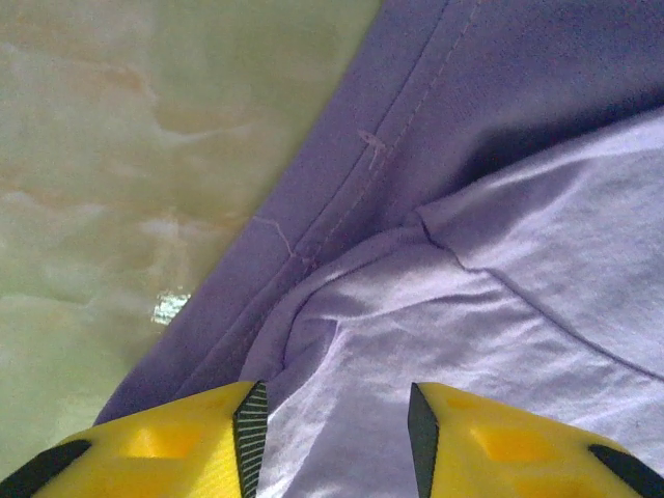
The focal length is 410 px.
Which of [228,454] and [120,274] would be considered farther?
[120,274]

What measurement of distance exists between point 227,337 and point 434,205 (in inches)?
2.65

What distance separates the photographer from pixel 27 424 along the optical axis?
0.399ft

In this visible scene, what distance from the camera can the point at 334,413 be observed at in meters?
0.129

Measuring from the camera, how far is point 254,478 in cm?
8.4

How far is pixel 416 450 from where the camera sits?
8.7cm

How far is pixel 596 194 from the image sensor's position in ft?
0.351

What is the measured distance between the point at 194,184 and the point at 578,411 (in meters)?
0.140

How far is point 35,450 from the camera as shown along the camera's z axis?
0.126 metres

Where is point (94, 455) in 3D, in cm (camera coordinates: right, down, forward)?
(-3.6, 3.1, 6.1)

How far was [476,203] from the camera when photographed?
10.2cm

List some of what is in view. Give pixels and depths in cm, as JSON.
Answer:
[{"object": "shirt", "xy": [498, 311], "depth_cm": 11.6}]

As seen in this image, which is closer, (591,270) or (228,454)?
(228,454)

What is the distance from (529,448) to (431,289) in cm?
4.8

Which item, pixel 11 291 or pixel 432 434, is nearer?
pixel 432 434

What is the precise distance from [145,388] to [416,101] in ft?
0.360

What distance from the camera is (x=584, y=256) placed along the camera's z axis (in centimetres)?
11.3

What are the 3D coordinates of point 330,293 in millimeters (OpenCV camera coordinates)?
(0, 12, 108)
